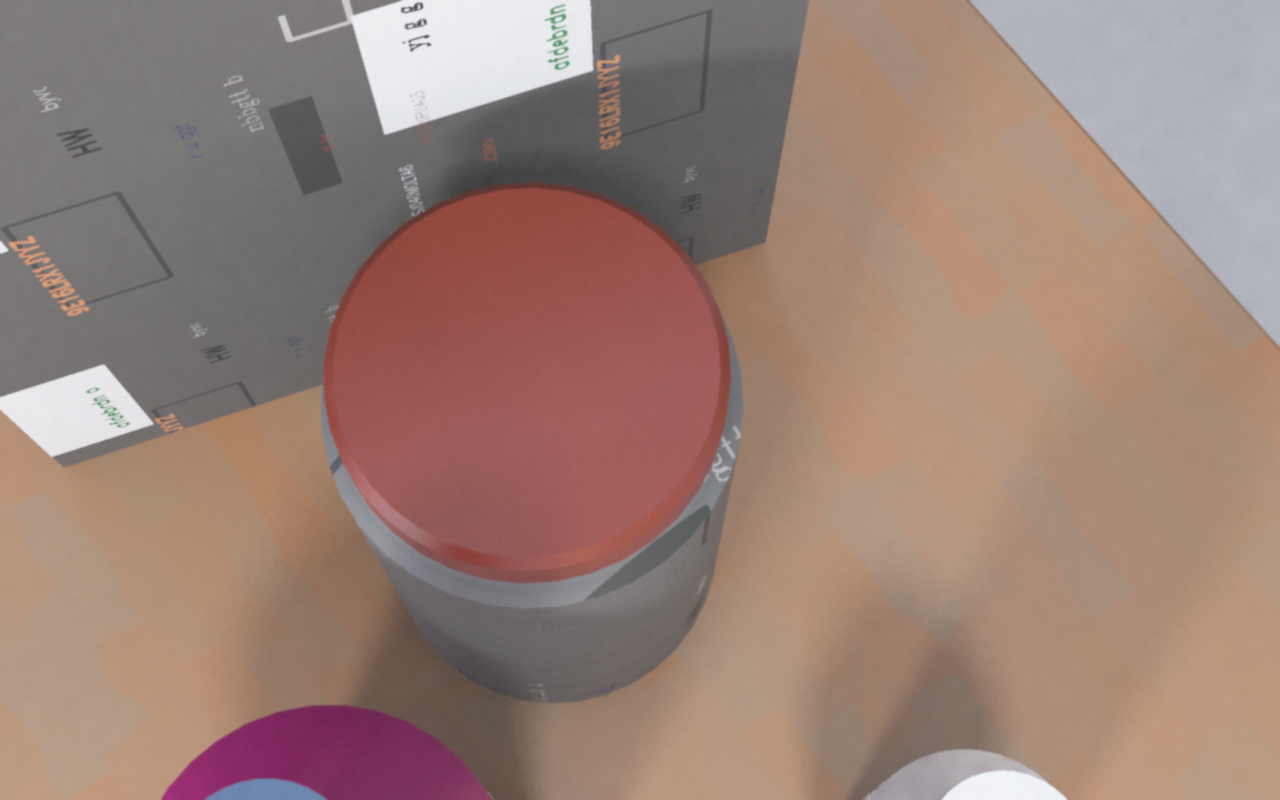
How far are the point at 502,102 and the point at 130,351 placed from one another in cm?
11.5

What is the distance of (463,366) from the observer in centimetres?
35.0

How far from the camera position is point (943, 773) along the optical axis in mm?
377

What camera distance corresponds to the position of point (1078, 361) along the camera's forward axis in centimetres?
50.8

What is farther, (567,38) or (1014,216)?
(1014,216)

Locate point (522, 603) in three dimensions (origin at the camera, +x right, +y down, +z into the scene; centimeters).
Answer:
(-2.2, 3.8, 35.7)

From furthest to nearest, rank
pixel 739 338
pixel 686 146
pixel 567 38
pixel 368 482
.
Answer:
pixel 739 338 > pixel 686 146 > pixel 567 38 > pixel 368 482

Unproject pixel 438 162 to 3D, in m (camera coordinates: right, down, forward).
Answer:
(-0.042, -0.050, 0.403)

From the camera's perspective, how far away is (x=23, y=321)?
408 mm

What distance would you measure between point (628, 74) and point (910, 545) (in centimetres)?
16.0

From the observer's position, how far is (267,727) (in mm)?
343

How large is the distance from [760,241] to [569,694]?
0.133m

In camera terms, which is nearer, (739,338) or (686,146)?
(686,146)

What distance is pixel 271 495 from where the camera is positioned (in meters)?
0.497

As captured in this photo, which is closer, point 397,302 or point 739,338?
point 397,302

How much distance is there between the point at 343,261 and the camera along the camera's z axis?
43.5 cm

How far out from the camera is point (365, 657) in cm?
48.5

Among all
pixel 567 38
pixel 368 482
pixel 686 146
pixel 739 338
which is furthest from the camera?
pixel 739 338

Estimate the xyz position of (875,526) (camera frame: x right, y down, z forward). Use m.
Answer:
(0.060, 0.032, 0.495)

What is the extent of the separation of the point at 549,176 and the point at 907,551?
0.140m

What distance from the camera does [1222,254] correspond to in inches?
60.08

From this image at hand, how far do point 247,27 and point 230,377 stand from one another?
0.537ft

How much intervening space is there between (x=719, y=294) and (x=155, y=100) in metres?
0.204
